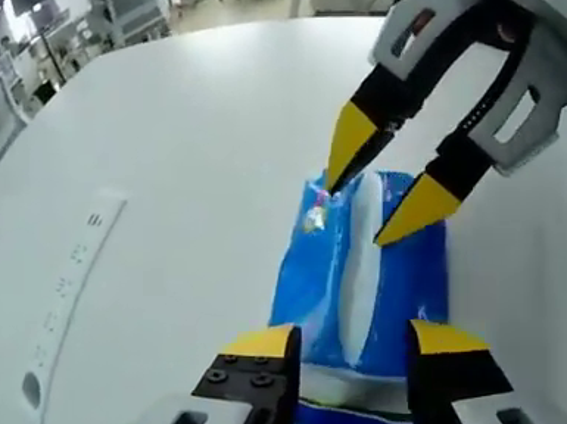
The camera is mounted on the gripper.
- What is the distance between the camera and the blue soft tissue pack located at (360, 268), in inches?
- 6 inches
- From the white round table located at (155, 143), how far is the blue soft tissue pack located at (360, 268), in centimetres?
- 31 centimetres
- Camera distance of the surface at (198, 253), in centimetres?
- 25 centimetres
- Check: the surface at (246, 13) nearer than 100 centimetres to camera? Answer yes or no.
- no
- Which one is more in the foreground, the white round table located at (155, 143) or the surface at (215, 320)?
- the surface at (215, 320)
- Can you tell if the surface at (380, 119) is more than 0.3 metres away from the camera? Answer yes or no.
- no
